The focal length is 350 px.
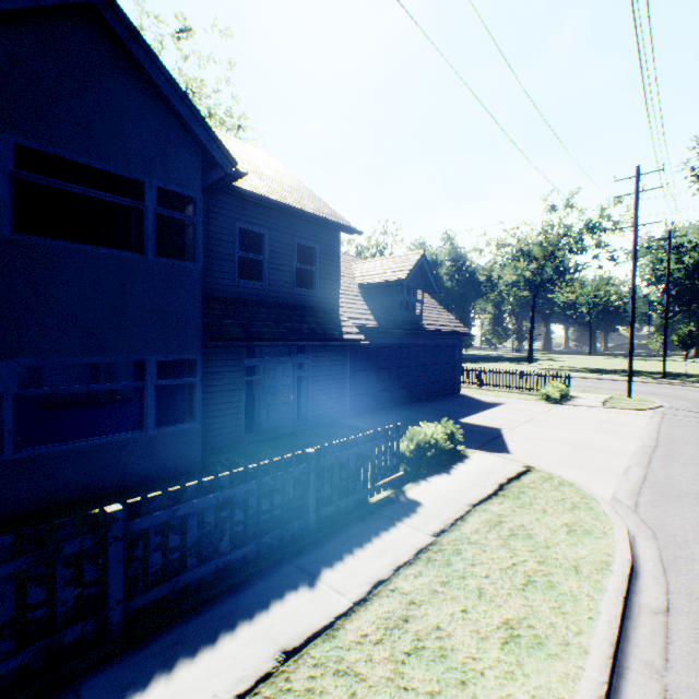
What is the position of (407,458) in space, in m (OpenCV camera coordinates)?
(1.27, 2.36, 7.58)

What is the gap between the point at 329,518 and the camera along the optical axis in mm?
5605

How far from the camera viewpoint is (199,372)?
7754mm

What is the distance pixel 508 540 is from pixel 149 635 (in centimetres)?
454

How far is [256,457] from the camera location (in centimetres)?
869

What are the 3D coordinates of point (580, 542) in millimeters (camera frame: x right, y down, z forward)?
(3307, 2760, 5004)

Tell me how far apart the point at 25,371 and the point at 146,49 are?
18.2m

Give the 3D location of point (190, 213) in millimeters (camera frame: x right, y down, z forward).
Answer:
(-3925, -3359, 8633)

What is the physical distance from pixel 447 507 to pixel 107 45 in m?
10.2

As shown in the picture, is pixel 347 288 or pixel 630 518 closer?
pixel 630 518

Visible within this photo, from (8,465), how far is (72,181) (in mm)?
6833

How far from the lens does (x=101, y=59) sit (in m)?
6.28

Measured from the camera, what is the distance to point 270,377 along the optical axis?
1053 centimetres

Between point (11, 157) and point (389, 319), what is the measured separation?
12035 mm

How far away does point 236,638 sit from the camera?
333 centimetres

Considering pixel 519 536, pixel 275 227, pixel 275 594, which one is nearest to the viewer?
pixel 275 594

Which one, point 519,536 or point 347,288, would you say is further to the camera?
point 347,288

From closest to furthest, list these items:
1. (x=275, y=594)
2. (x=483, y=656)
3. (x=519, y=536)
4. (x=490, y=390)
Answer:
(x=483, y=656) < (x=275, y=594) < (x=519, y=536) < (x=490, y=390)

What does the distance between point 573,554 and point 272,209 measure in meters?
10.3

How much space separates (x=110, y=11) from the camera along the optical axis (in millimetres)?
5930

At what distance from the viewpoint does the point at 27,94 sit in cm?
559

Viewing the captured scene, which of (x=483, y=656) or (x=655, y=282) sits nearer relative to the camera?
(x=483, y=656)

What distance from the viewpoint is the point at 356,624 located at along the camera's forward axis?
3.51 meters
